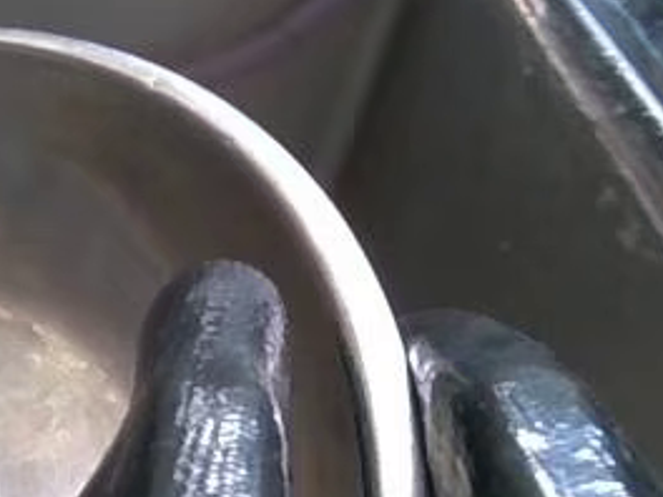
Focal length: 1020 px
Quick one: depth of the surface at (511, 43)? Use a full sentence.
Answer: Relative to the camera, the surface at (511, 43) sits at a depth of 270 mm.
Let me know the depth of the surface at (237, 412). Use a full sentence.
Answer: The surface at (237, 412) lies at roughly 71 mm from the camera.
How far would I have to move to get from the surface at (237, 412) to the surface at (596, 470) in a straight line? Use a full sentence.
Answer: Taking depth into account, the surface at (237, 412) and the surface at (596, 470) are 24 mm apart.
